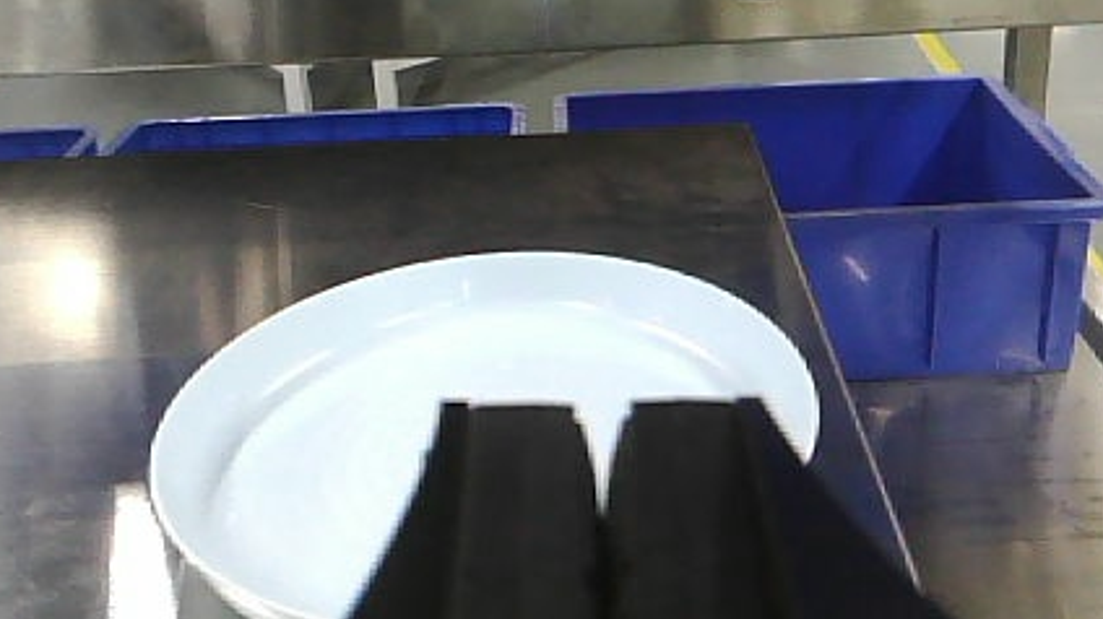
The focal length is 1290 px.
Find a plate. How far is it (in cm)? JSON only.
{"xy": [292, 443], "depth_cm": 38.8}
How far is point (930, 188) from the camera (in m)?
1.451
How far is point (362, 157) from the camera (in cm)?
60.7
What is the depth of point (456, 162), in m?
0.595
